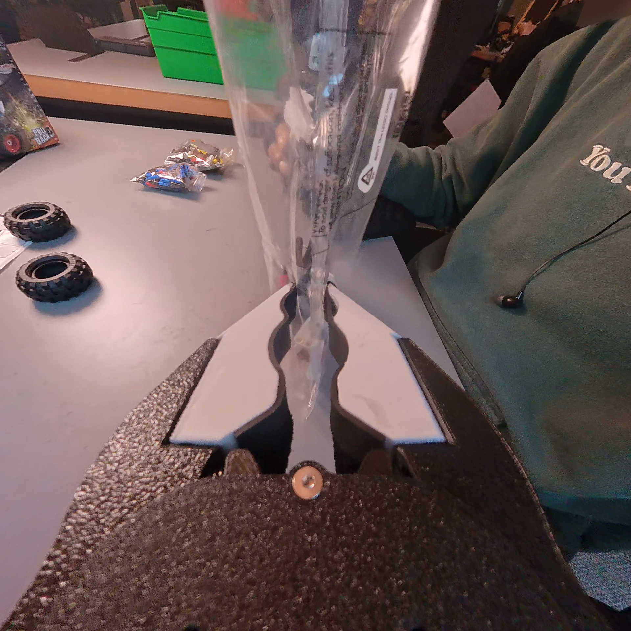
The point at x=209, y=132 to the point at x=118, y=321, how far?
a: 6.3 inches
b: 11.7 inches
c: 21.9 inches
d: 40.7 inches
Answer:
c: 21.9 inches
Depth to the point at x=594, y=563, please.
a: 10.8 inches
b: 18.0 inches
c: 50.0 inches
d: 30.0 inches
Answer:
d: 30.0 inches
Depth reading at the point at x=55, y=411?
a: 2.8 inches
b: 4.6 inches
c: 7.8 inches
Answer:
c: 7.8 inches
